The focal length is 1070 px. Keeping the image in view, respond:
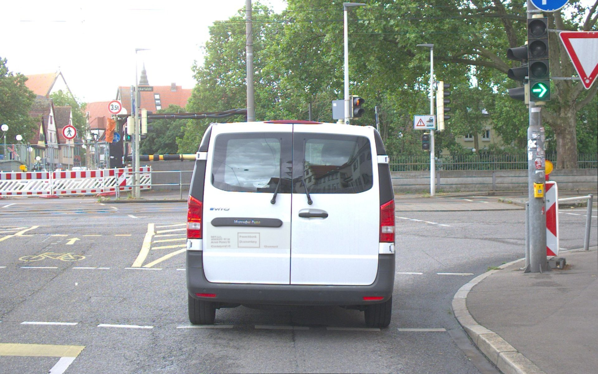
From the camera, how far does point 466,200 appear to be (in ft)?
104

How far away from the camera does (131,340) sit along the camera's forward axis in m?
9.02

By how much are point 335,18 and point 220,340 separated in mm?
35272

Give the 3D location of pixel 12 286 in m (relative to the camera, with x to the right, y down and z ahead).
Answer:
(-3.29, 1.19, 12.36)

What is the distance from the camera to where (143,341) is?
29.5ft

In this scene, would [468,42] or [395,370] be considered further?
[468,42]

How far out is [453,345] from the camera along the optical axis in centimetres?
903

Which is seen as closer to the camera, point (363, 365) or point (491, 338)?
point (363, 365)

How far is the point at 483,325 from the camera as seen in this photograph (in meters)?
9.91

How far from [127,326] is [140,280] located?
11.4 feet

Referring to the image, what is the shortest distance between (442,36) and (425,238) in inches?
790

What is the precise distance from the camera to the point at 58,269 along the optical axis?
14210mm

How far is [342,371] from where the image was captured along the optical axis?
7852 mm

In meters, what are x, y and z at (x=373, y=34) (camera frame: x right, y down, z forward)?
(3.00, -5.74, 41.63)

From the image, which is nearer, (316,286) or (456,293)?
(316,286)

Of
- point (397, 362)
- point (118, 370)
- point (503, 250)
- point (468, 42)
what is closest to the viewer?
point (118, 370)

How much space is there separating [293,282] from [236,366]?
3.18 feet

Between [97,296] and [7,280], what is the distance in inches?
77.7

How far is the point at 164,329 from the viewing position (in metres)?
9.68

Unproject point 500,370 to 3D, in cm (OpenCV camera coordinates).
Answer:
(155, 141, 808)

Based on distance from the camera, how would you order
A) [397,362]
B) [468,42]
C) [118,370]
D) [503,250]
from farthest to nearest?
[468,42] → [503,250] → [397,362] → [118,370]

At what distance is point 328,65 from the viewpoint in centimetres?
4513

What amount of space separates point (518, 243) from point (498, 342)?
11.1 m
